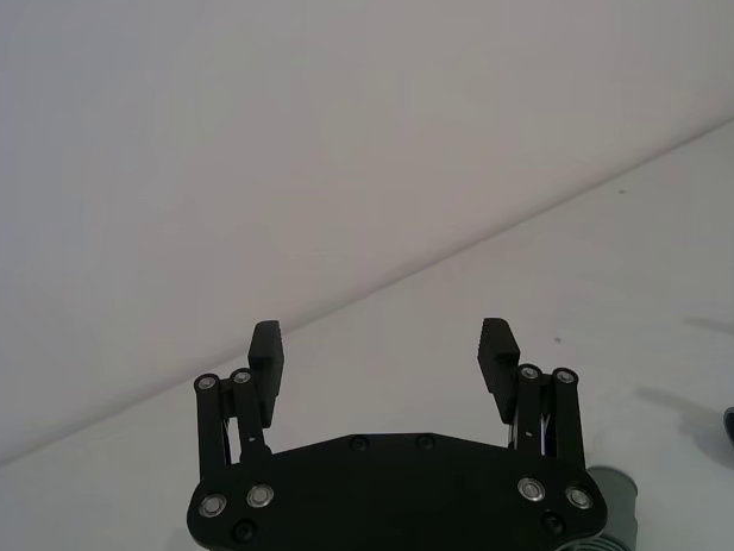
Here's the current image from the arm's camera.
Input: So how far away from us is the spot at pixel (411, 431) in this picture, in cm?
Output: 26.2
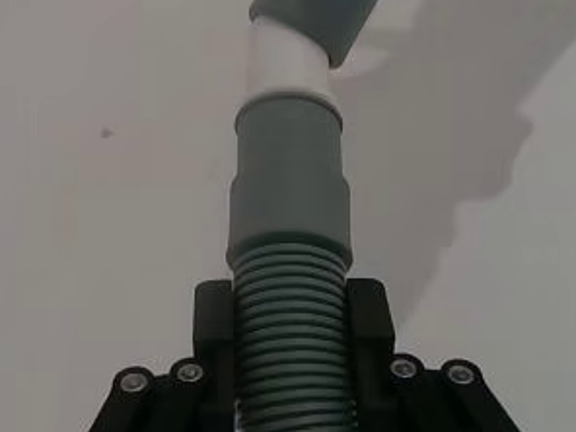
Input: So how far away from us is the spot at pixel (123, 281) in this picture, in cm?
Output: 26.1
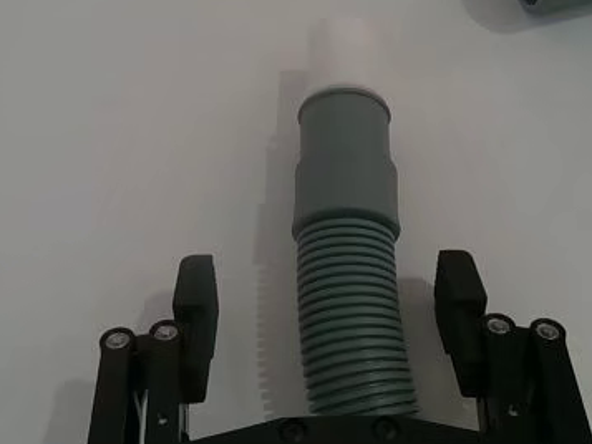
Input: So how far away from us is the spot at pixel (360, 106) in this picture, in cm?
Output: 14.5
